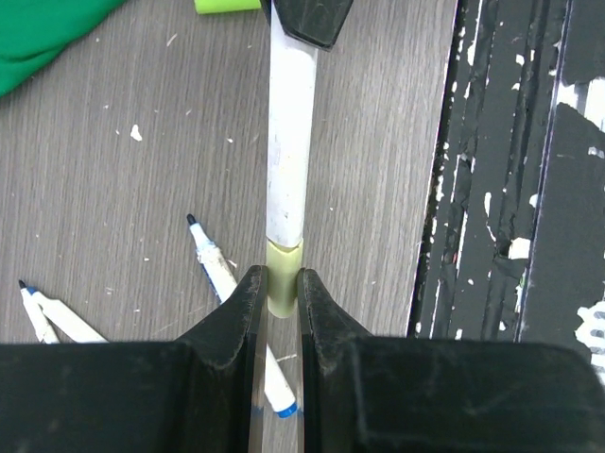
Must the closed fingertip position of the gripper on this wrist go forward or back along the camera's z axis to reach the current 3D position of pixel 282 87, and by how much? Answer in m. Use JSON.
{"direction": "back", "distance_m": 0.041}

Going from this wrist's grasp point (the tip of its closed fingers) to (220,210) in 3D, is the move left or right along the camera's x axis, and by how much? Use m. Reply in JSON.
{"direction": "left", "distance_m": 0.043}

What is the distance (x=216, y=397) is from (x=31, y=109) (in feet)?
0.960

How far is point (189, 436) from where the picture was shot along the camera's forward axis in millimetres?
46

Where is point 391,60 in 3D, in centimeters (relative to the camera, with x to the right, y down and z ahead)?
(5.5, -10.2, 25.4)

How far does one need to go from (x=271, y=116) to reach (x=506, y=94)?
19.6 centimetres

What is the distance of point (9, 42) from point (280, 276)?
0.246 meters

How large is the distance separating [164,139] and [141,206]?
0.151ft

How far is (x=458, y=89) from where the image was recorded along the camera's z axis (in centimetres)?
25.3

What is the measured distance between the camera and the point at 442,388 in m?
0.033

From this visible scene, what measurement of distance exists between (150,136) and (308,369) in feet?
0.747

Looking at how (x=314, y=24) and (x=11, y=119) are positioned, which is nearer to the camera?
(x=314, y=24)

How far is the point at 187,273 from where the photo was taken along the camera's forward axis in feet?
0.858

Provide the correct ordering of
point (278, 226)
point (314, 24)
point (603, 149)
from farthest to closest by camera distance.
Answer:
1. point (603, 149)
2. point (278, 226)
3. point (314, 24)

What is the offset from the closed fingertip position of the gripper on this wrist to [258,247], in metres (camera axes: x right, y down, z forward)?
(-0.019, -0.005, 0.110)

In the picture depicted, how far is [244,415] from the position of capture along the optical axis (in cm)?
7.7

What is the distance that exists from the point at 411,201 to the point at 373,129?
5.0cm

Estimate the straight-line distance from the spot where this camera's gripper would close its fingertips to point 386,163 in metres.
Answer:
0.135

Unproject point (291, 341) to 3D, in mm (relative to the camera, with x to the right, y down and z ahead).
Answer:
(-7, 73, 259)

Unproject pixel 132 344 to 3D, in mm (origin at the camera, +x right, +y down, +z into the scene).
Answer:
(-15, 10, 34)

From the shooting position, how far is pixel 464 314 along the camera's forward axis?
0.254 meters

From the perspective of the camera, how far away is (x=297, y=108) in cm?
11.0

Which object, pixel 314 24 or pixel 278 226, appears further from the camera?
pixel 278 226

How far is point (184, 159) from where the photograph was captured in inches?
10.26

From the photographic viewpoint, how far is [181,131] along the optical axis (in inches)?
10.25

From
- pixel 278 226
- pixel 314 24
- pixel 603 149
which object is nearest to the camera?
pixel 314 24

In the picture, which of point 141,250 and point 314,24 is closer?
point 314,24
